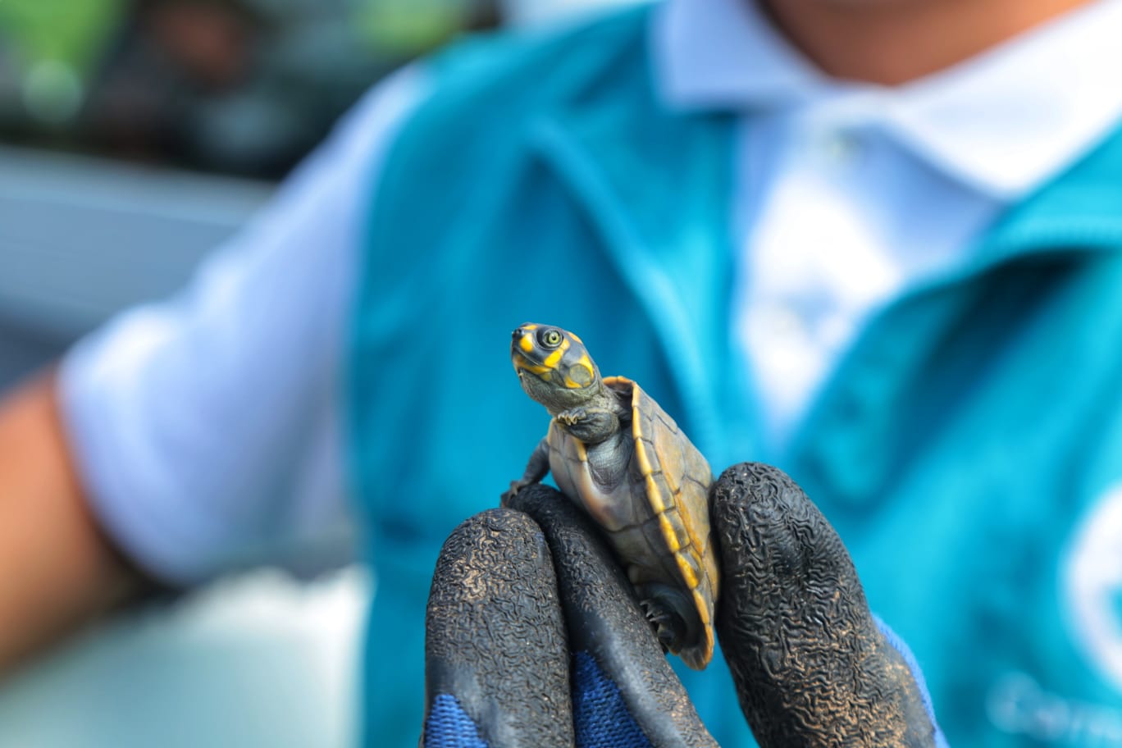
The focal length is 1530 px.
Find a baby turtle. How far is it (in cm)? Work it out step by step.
Position in the image: (627, 482)
Edges: (536, 324), (711, 654)
Size in the image = √((711 - 536)² + (654 - 324)²) = 374 px
True size ≈ 5.3 cm
Distance from the camera = focal length × true size / size in the image = 1530 × 5.3 / 374 = 21.7 cm
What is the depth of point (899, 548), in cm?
30.2
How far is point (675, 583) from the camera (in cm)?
21.5
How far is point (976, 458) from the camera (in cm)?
29.7
